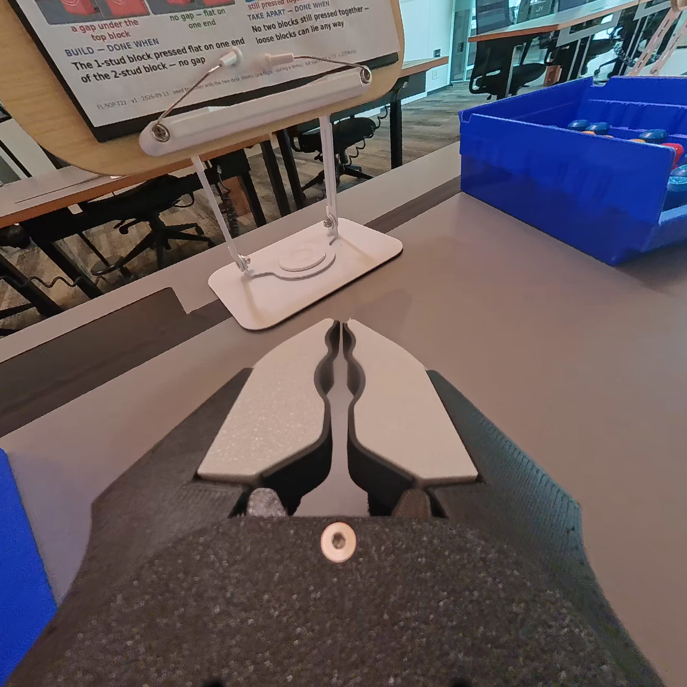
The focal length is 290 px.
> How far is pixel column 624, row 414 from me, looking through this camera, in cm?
18.5 cm, roughly.
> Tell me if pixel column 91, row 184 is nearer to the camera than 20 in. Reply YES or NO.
NO
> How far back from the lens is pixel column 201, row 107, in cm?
22.8 cm from the camera.
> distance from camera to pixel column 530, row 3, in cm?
399.7 cm from the camera.
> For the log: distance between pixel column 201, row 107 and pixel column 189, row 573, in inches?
I'd say 11.9 in.
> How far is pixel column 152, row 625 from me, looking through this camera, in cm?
About 4.0 cm.
